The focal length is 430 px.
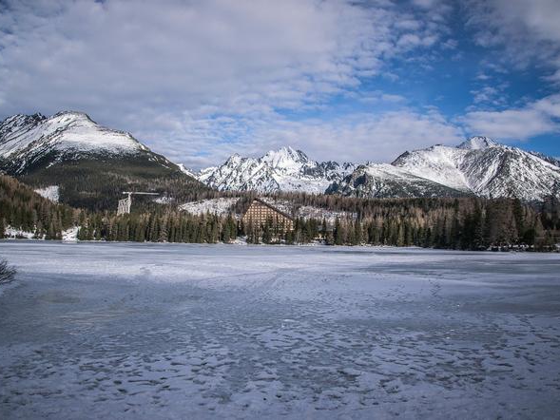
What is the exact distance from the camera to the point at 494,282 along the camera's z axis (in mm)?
28471

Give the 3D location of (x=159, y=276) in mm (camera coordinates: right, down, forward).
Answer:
(-8026, 4402, 28586)

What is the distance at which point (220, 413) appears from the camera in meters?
7.19

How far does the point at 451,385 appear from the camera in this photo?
8.71m

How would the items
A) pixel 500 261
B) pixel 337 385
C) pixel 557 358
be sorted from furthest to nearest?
1. pixel 500 261
2. pixel 557 358
3. pixel 337 385

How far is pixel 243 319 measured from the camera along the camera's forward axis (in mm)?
14839

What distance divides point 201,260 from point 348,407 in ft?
128

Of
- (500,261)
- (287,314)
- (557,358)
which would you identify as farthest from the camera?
(500,261)

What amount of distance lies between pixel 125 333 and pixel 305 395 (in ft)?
22.2

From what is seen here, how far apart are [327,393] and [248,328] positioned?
224 inches

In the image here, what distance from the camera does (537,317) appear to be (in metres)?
16.0

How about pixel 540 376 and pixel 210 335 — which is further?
pixel 210 335

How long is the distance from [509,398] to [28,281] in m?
23.5

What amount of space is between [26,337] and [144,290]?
10.0m

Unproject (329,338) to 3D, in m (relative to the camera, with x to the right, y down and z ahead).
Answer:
(1.42, 3.71, 12.47)

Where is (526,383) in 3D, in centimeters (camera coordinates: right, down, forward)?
(501, 353, 888)

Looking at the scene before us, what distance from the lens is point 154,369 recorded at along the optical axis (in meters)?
9.39

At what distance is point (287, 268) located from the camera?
123ft

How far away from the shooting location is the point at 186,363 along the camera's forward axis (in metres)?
9.83

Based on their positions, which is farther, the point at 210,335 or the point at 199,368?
the point at 210,335

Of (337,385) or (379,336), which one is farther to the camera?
(379,336)

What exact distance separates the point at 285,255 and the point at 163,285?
41.5m

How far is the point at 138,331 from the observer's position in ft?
42.3
